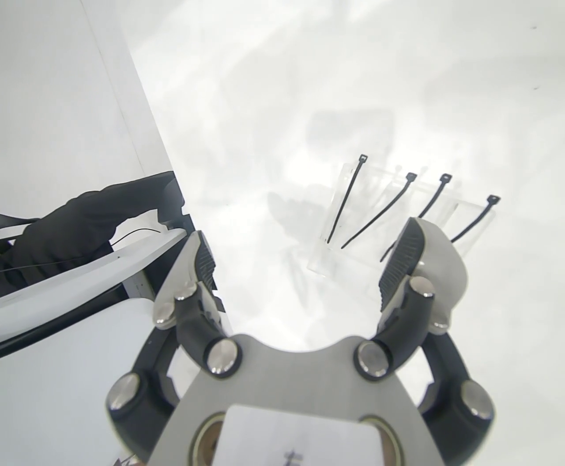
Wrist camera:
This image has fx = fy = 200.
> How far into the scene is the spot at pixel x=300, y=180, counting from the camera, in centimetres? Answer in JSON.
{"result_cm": 19.4}
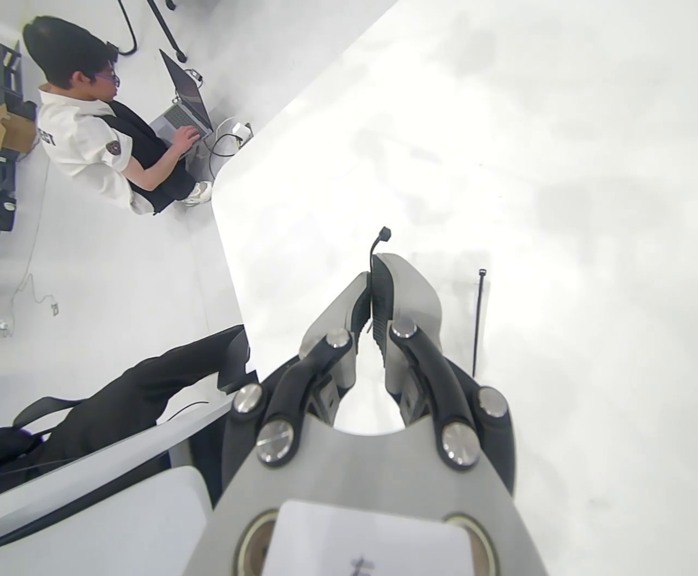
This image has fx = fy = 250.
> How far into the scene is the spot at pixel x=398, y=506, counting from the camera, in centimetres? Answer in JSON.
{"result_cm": 4.9}
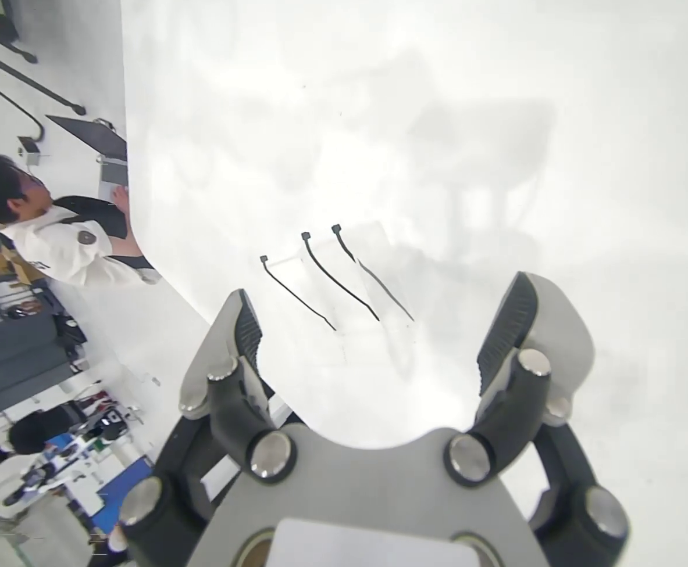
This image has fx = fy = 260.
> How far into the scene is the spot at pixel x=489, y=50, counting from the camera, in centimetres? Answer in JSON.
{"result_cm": 11.4}
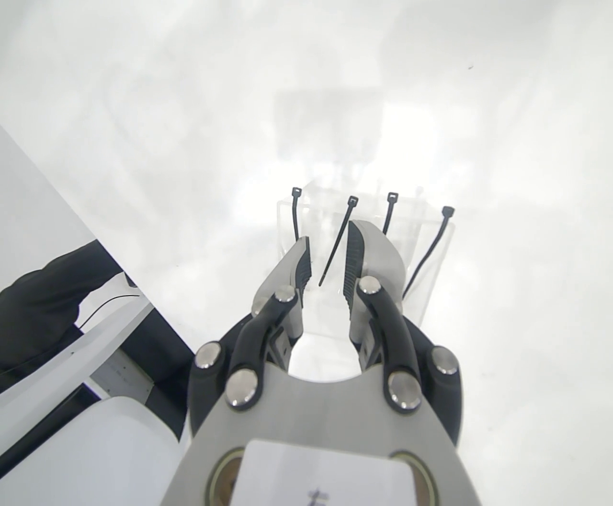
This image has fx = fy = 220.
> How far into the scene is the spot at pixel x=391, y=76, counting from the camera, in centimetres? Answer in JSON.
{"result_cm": 12.2}
